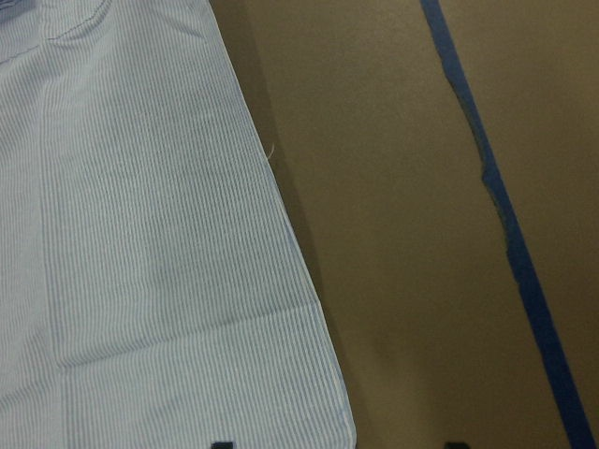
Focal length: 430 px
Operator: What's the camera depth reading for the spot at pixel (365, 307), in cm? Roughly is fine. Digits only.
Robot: 23
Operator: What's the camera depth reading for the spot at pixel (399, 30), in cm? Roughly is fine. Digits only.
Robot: 26
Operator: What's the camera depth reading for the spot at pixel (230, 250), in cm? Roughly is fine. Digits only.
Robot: 25
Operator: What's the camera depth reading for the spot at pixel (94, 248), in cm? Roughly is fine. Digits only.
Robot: 28
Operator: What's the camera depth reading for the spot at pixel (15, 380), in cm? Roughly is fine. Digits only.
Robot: 27
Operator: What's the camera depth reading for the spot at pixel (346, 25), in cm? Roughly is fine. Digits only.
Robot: 27
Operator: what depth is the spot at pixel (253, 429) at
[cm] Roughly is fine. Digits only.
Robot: 23
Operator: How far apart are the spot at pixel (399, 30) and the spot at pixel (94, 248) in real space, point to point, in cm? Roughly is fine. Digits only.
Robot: 23
